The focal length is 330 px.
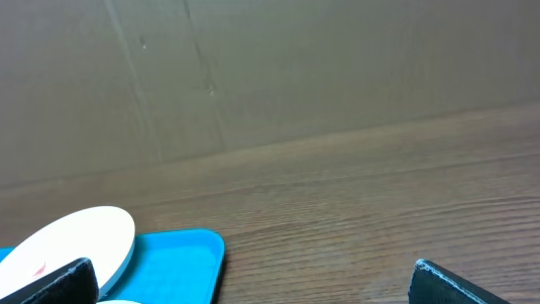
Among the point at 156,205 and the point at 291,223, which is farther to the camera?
the point at 156,205

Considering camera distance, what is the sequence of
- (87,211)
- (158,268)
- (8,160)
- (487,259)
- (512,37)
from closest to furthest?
(487,259) → (158,268) → (87,211) → (512,37) → (8,160)

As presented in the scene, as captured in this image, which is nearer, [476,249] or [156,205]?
[476,249]

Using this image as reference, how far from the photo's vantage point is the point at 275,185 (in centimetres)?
49.9

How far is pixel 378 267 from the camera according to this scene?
1.051 feet

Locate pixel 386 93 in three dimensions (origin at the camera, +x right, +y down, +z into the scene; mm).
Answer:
(205, -104, 594)

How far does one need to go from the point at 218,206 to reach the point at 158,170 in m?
0.225

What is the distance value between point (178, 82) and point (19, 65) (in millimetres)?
327

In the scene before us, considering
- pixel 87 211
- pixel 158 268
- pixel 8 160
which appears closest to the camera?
pixel 158 268

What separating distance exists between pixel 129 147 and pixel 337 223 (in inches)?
18.90

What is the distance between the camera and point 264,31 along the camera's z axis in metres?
0.566

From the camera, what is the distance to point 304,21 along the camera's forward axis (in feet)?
1.822

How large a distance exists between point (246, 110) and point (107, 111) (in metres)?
0.286

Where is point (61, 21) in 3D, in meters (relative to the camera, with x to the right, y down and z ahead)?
(-0.386, -0.241, 0.582)

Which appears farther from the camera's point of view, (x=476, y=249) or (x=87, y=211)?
(x=87, y=211)

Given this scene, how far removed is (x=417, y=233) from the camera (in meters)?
0.351

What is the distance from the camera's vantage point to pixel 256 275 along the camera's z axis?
1.120 ft

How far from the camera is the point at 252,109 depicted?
0.623m

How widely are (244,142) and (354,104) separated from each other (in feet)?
0.721

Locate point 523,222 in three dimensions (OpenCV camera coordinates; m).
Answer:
(0.252, 0.071, 0.337)

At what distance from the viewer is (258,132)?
2.103 ft

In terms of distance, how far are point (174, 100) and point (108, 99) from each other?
13.7 cm

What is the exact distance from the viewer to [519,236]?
0.322 metres
